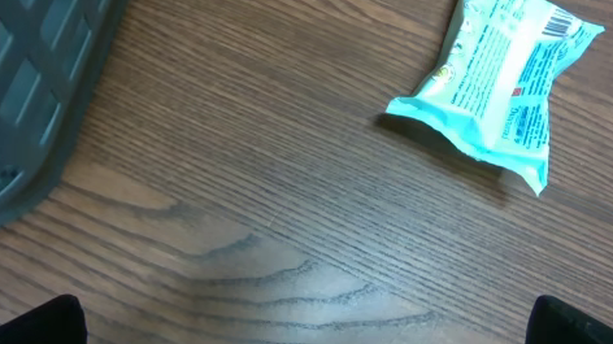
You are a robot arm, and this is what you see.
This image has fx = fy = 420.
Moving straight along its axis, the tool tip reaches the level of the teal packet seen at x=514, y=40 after one hundred sixty-six millimetres.
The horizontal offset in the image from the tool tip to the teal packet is one hundred eighteen millimetres to the right.
